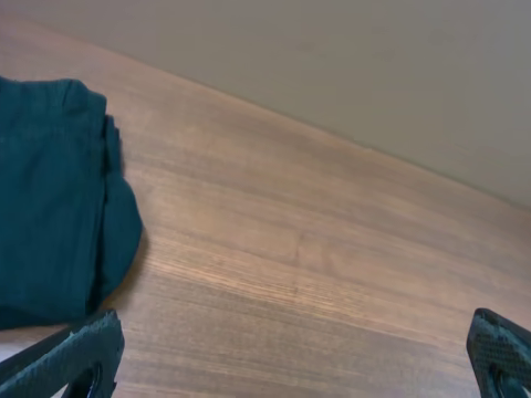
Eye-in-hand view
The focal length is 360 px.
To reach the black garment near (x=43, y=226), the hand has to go left.
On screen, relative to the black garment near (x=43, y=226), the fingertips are lower.
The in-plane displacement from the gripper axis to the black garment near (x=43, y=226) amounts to 17.3 centimeters left and 5.0 centimeters down.
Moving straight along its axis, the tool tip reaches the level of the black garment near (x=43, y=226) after 13.8 centimeters.
